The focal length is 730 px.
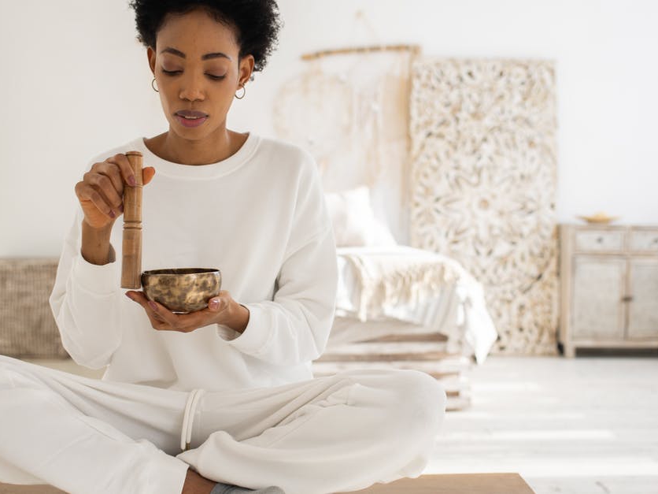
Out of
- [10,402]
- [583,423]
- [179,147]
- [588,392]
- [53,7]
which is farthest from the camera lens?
[53,7]

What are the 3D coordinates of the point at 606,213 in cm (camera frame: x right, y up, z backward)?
(189, 23, -497)

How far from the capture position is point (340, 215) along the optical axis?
173 inches

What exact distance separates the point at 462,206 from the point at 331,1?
5.37 ft

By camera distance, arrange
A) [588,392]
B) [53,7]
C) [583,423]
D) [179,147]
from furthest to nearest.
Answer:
[53,7] > [588,392] > [583,423] > [179,147]

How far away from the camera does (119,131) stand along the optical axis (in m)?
4.87

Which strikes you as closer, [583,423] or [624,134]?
[583,423]

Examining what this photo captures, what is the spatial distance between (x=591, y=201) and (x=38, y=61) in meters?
3.81

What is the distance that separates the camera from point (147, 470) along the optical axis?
1.32 metres

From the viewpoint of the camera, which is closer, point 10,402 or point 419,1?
point 10,402

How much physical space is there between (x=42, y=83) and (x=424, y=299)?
3.04 meters

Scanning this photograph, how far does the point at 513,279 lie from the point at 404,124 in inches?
50.1

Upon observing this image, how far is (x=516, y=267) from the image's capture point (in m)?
4.89

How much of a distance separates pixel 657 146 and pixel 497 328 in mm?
1660

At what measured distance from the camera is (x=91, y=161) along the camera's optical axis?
5.65ft

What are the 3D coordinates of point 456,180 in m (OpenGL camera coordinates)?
(0.86, 0.44, -4.88)

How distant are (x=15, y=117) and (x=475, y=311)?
3.29 metres

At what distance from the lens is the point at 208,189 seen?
1640 mm

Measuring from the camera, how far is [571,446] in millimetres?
2743

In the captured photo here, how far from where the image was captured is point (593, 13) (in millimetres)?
4943

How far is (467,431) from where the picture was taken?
2.96m

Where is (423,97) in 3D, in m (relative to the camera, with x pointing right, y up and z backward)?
(0.63, 1.00, -4.87)
